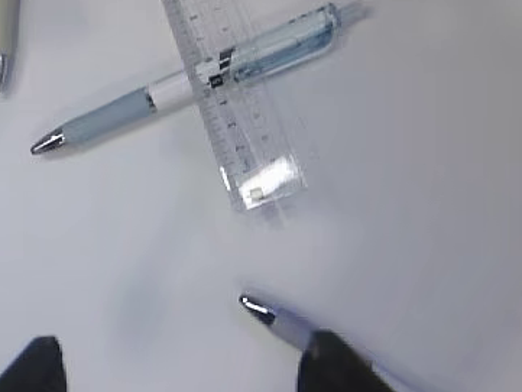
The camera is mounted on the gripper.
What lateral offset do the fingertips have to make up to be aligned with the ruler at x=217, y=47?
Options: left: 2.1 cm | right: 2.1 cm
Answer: right: 2.1 cm
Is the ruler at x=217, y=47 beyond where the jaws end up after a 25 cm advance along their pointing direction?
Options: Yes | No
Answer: No
